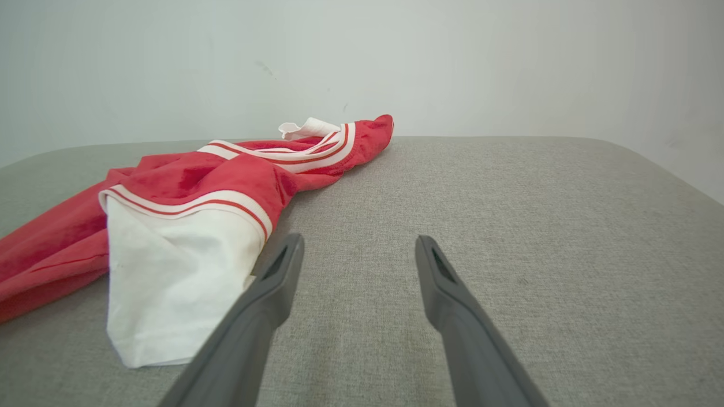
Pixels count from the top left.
depth at the spot at (623, 332): 155 mm
depth at the spot at (504, 96): 563 mm
the spot at (552, 85)–the spot at (504, 96) distance: 91 mm
the spot at (391, 234) depth (from camera): 218 mm
the spot at (552, 85) observed depth: 545 mm
the spot at (506, 335) distance from viewpoint: 157 mm
3D dist the spot at (391, 234) to the spot at (506, 335): 98 mm
estimated depth of the spot at (64, 156): 433 mm
